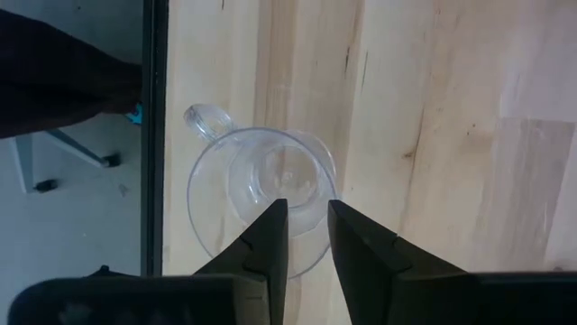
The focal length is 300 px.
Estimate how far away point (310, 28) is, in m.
0.199
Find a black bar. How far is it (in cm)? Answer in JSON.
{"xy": [155, 36], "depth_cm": 22.1}
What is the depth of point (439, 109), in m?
0.191
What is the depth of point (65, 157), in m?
1.153
